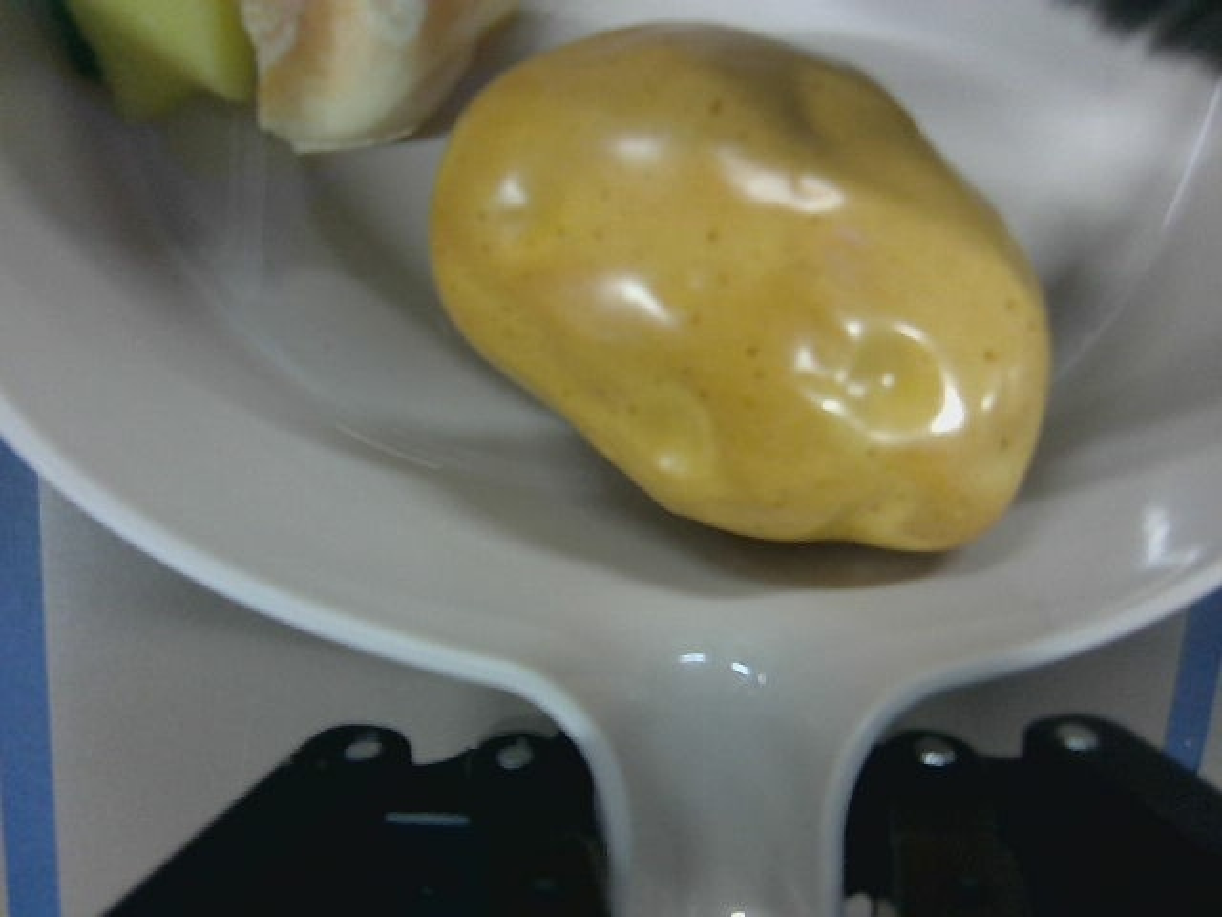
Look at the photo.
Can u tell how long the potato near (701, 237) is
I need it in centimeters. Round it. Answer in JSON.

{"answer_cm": 10}

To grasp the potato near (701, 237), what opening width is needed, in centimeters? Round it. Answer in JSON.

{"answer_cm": 7}

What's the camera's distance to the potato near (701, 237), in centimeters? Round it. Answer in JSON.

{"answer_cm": 12}

